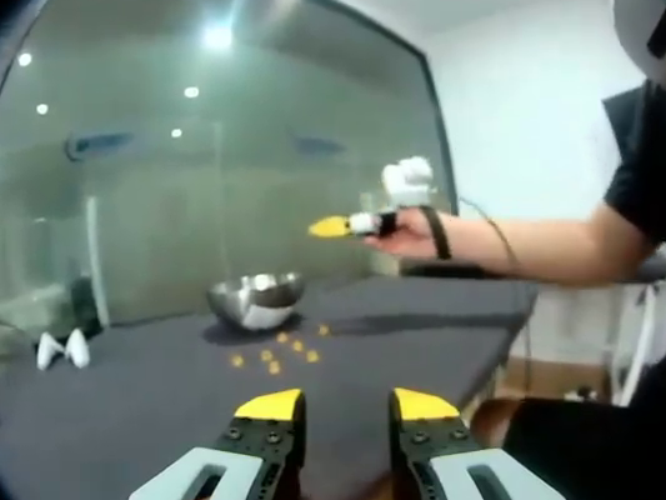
- lens-to-point (294, 109) distance (mm): 924
- estimated depth of point (512, 421) (mm): 271
- closer one (point (318, 321), point (367, 165)): point (318, 321)
- camera depth of point (400, 210) (mm): 372
- point (218, 399) observed depth (mm): 235
